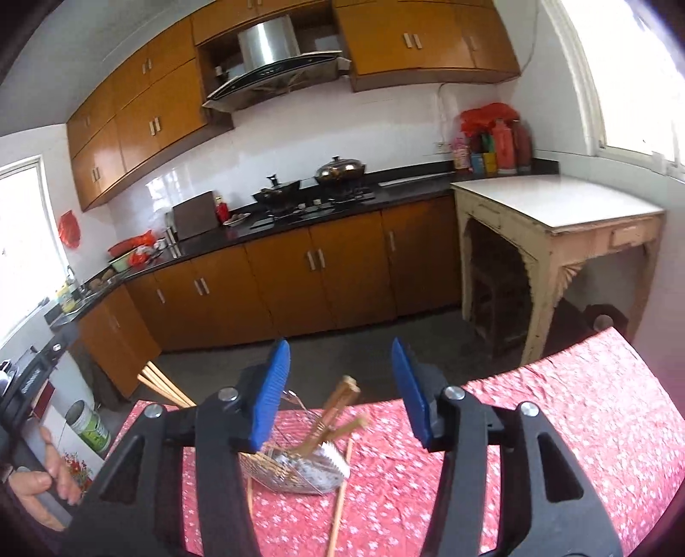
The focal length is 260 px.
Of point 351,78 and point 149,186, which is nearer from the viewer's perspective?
point 351,78

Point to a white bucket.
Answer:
[87, 423]

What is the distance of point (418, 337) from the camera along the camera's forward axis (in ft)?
4.657

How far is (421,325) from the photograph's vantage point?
1501 millimetres

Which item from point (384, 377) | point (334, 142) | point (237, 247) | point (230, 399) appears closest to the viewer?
point (230, 399)

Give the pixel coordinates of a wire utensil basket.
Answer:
[294,472]

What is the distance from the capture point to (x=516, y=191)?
2.656 ft

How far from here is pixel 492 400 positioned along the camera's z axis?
14.05 inches

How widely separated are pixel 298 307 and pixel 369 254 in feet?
1.716

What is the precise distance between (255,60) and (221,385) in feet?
6.455

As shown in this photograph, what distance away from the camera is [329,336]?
1.622 metres

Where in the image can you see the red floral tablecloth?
(596, 421)

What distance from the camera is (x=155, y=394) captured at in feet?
4.331

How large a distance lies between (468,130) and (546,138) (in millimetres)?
557

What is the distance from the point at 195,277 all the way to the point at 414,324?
4.477ft

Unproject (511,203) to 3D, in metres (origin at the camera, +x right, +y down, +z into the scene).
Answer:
(0.541, -0.242, 0.684)

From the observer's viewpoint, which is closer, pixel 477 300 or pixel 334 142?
pixel 477 300

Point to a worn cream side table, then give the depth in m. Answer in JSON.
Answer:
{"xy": [556, 213], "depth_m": 0.527}

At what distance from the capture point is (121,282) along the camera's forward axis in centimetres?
146.3

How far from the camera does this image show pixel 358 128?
1576 mm

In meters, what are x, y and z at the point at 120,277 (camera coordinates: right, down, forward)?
(-1.744, -0.014, 1.539)
